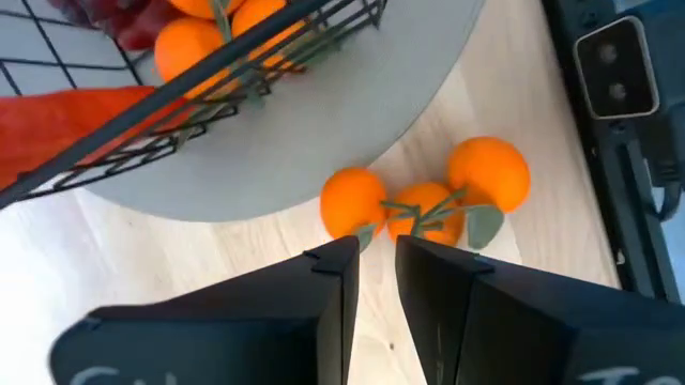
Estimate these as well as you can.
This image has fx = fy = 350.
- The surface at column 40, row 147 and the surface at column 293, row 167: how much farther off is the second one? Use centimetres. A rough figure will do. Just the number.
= 9
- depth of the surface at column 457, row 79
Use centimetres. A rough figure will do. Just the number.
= 21
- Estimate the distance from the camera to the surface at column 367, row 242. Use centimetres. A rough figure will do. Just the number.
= 18
